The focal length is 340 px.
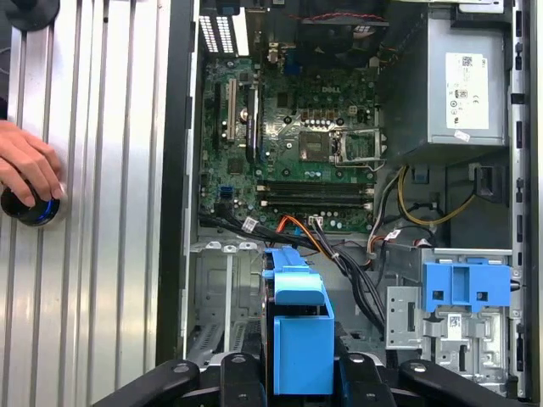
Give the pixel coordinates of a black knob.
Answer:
(35,209)

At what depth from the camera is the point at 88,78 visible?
1.624 ft

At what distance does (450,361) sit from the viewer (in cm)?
32.2

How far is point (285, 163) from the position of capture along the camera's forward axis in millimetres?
475

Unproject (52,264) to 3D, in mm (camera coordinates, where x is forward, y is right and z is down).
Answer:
(481, -314, 82)

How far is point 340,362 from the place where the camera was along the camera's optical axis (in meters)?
0.111

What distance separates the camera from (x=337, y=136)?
0.474 metres

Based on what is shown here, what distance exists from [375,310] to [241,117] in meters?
0.302

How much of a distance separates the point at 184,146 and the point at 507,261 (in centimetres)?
33.2

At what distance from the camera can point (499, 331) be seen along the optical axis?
0.323 m

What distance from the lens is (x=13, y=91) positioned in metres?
0.495

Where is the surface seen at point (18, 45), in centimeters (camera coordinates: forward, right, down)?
(50.0, -37.7, -24.4)

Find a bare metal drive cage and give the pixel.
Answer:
[225, 292]

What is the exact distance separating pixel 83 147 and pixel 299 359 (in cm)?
49.3

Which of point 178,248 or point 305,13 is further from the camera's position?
point 305,13

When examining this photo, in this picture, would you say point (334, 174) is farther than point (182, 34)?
Yes

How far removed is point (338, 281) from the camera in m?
0.486

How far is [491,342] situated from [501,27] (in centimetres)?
31.4

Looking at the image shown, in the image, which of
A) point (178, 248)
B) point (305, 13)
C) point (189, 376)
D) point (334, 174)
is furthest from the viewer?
point (334, 174)
